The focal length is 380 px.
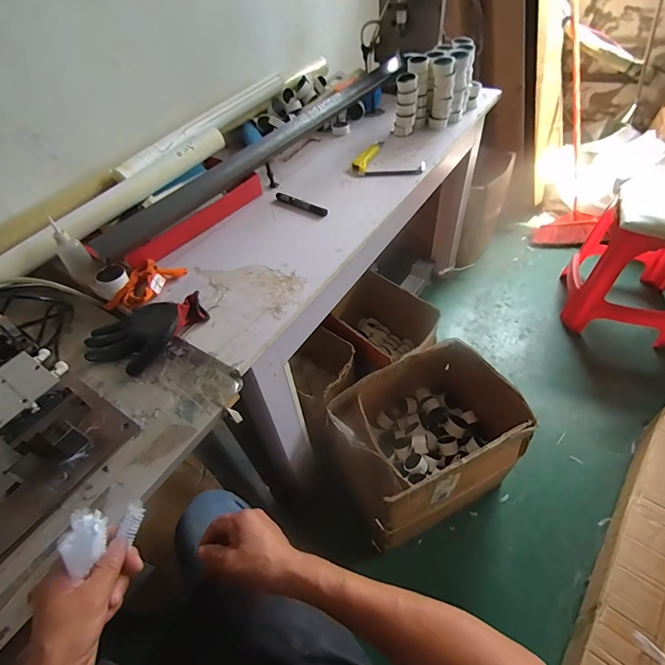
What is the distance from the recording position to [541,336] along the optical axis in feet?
5.116

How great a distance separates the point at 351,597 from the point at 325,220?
70.1 cm

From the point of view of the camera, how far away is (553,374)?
1.444 metres

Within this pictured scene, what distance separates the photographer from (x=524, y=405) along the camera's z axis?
35.62 inches

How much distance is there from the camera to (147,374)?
2.046 feet

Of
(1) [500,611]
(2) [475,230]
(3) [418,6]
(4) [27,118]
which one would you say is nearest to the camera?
(4) [27,118]

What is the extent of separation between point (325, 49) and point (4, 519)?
5.730 ft

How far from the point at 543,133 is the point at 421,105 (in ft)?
4.819

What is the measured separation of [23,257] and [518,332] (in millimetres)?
1594

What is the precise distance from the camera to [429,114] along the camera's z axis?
1.134 m

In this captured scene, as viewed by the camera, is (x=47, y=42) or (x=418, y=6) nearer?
(x=47, y=42)

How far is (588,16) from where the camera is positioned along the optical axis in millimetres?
2022

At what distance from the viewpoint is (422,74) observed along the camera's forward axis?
106.6 cm

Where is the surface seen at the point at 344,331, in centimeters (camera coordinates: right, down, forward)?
(3.7, -0.3, 117.8)

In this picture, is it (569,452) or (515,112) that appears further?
(515,112)

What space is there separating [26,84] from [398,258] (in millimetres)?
1321

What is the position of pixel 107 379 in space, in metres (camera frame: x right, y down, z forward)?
(-0.370, 0.078, 0.632)

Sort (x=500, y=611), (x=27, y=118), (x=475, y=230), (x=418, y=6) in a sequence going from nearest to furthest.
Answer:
1. (x=27, y=118)
2. (x=500, y=611)
3. (x=418, y=6)
4. (x=475, y=230)

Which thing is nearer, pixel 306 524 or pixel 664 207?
pixel 306 524

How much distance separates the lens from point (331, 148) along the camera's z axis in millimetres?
1106

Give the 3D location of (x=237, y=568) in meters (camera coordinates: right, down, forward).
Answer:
(-0.106, 0.264, 0.429)

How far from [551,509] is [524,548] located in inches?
5.48

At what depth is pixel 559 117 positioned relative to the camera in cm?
212.5
